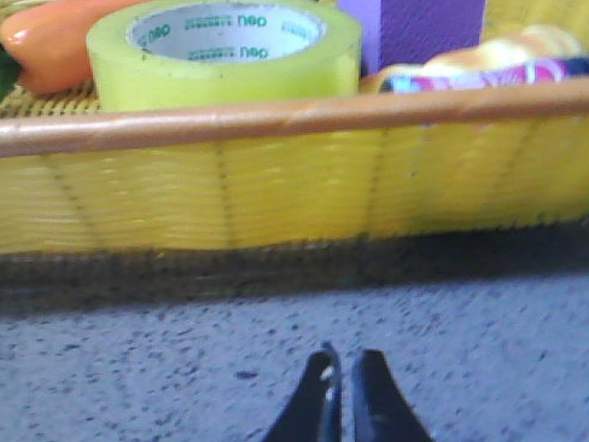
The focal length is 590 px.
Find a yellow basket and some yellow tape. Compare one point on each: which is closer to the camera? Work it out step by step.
Yellow basket: at (54, 175), depth ≈ 16.1 cm
Yellow tape: at (203, 48), depth ≈ 29.1 cm
Depths: 16.1 < 29.1
Closer to the camera: yellow basket
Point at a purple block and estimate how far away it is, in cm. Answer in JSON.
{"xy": [417, 4], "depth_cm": 29.4}
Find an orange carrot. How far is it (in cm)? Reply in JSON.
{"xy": [44, 36], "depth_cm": 29.2}
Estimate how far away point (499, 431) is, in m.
0.162
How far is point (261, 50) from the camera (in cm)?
29.4
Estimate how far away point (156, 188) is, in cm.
17.1
